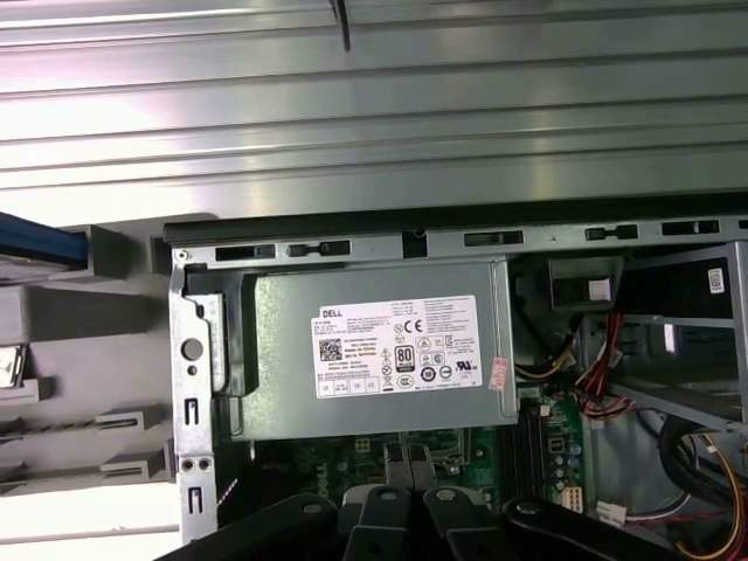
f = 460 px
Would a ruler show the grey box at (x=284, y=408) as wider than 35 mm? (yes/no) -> yes
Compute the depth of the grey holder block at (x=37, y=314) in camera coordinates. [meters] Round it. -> 0.23 m
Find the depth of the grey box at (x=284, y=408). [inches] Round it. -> 8 in
